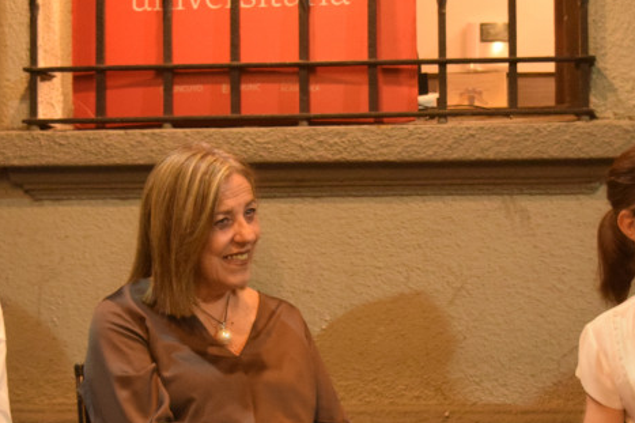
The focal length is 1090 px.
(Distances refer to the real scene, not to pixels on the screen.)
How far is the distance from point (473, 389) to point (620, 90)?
1050 mm

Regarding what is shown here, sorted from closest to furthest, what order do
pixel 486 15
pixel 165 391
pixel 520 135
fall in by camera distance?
pixel 165 391 → pixel 520 135 → pixel 486 15

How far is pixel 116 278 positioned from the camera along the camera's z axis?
3.50 meters

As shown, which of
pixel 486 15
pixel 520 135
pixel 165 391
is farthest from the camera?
pixel 486 15

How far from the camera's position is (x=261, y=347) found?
9.80ft

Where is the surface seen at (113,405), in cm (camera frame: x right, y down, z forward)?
(-52, 49, 276)

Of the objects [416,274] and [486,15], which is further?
[486,15]

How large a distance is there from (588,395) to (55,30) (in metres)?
2.11

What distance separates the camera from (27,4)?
11.8 feet

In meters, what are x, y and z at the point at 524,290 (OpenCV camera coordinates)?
(0.65, 0.25, 3.41)

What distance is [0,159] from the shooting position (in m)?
3.46

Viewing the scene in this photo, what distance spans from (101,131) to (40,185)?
268 mm

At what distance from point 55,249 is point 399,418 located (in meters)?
1.22

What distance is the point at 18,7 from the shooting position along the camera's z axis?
360 centimetres

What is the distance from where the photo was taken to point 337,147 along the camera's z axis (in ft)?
11.2

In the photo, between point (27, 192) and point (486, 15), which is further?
point (486, 15)

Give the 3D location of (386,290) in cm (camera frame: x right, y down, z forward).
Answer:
(22, 25, 345)

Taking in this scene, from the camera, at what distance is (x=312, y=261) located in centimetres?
347

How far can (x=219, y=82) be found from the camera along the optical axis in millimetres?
3641

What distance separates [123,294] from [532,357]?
51.0 inches

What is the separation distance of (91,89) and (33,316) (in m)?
0.79

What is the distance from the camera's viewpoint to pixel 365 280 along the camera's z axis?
3455 mm

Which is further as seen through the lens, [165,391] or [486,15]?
[486,15]
